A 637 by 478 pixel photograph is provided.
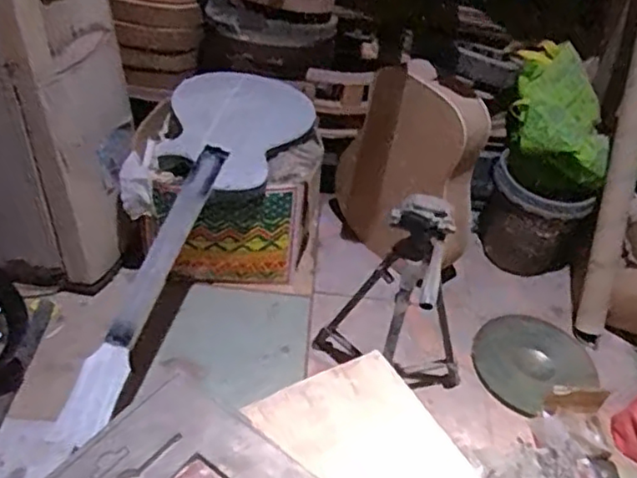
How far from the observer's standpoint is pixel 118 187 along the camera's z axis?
1.39 m

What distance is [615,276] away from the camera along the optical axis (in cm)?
144.5

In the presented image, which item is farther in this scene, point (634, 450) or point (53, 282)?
point (53, 282)

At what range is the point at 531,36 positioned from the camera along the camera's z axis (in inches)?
62.12

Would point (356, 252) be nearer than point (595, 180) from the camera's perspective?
No

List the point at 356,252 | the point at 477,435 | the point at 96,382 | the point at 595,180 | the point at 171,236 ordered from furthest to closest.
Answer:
the point at 356,252
the point at 595,180
the point at 477,435
the point at 171,236
the point at 96,382

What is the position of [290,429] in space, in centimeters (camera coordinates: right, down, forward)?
(-3.5, 24.0, 80.9)

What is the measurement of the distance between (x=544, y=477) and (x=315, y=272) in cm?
71.1

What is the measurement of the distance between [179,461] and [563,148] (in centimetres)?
109.5

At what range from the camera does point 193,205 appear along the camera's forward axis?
48.20 inches

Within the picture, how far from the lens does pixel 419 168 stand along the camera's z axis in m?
1.44

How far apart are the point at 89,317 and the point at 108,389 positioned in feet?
1.42

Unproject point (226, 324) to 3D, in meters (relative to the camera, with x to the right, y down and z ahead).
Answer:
(-0.207, 0.193, 1.458)

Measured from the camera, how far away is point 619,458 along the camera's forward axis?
124.7cm

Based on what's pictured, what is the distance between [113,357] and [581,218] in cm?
109.4

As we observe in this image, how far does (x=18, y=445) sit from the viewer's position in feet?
3.90

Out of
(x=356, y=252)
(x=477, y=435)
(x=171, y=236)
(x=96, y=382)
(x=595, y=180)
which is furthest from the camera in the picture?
(x=356, y=252)

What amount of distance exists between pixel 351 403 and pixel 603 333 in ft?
3.02

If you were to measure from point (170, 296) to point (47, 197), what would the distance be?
33.2 centimetres

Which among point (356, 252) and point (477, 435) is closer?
point (477, 435)

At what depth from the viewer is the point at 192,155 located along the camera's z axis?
4.585 ft

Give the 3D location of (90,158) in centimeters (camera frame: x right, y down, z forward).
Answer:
(-45.4, -16.1, 130.7)

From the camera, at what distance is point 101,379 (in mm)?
1007
